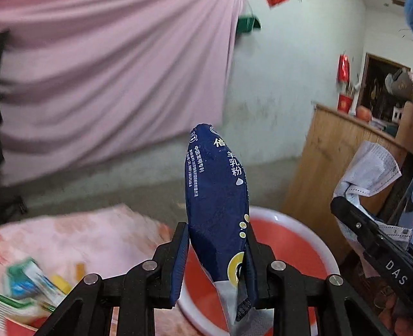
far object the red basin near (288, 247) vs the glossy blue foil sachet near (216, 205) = red basin
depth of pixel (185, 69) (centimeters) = 96
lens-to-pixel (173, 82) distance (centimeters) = 96
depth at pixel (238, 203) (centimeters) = 11
